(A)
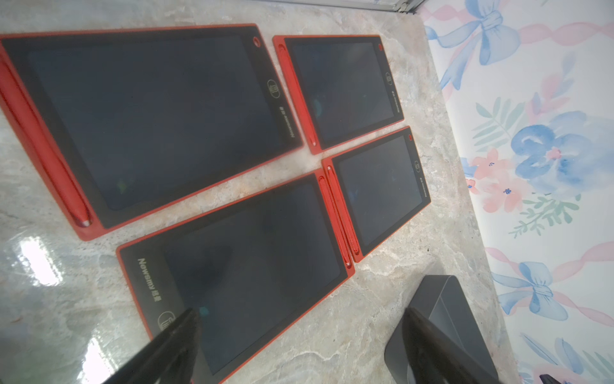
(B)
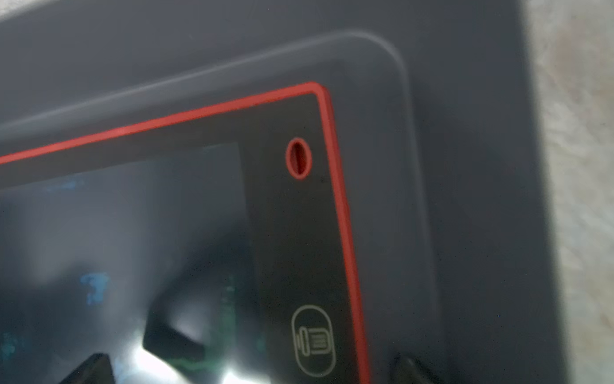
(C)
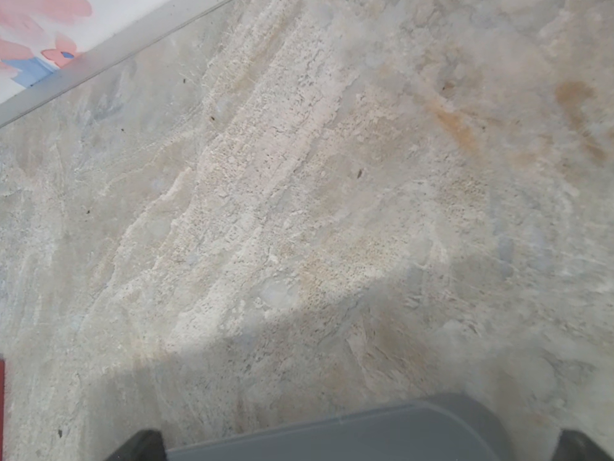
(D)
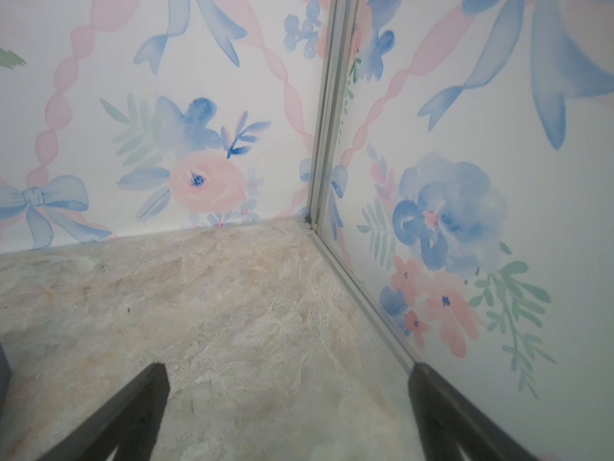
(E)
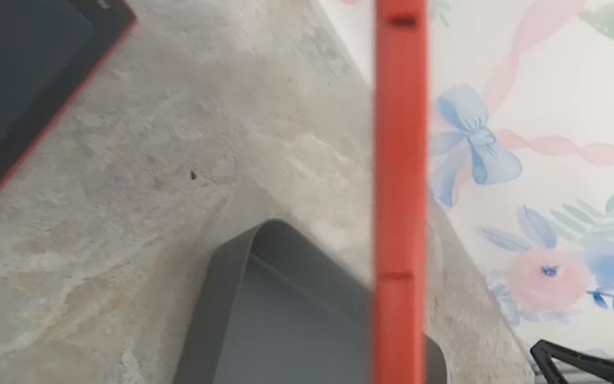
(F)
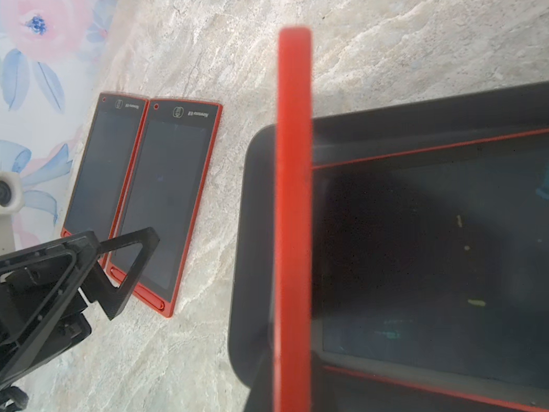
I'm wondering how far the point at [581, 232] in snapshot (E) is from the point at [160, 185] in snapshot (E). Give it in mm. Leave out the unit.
540
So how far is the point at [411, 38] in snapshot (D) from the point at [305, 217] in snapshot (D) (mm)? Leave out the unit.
368
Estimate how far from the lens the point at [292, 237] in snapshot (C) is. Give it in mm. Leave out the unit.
202
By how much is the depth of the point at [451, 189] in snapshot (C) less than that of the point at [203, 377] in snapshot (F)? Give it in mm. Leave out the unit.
207
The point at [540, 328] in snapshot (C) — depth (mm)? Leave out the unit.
134
